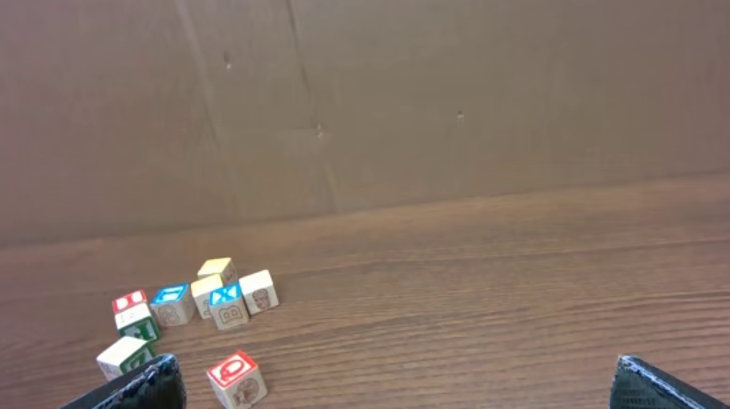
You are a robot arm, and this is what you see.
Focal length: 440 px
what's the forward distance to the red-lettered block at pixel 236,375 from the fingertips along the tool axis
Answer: 18.0 centimetres
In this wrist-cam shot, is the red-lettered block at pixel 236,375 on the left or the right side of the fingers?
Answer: Left
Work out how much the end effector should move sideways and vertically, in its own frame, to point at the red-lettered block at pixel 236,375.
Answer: Left: 12.0 centimetres; down: 17.6 centimetres
